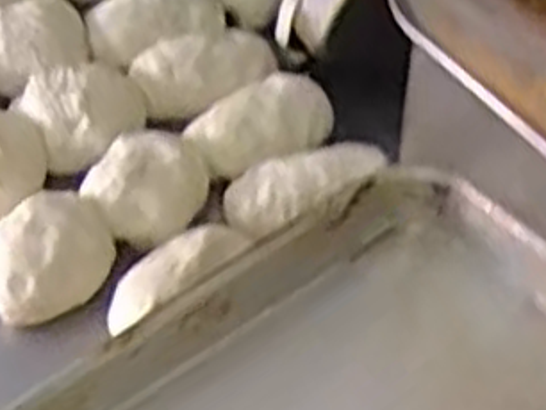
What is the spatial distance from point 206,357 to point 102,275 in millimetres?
178

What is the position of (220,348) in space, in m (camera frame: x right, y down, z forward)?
(-0.021, 0.058, 0.470)

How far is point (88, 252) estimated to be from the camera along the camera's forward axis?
0.625 m

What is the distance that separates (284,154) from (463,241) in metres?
0.198

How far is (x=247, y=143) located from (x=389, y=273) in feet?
0.672

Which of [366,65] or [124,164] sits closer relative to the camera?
[124,164]

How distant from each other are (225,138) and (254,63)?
0.237ft

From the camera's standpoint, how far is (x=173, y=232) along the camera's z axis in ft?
2.121

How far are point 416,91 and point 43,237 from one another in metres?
0.220

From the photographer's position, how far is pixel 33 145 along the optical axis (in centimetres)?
67.7

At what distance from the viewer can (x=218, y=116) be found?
71.2cm

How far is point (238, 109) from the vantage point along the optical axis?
71.0cm

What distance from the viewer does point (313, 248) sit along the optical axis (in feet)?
1.614

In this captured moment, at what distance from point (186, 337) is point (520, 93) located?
0.182 meters

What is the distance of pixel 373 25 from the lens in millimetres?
739

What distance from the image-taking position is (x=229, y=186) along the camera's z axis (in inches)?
26.62

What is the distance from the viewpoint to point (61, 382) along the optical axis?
0.424m

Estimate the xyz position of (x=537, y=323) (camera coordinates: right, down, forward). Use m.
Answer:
(0.112, 0.050, 0.493)

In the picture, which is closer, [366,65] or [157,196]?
[157,196]

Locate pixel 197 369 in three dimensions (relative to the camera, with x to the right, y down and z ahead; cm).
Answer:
(-3.0, 6.6, 46.6)
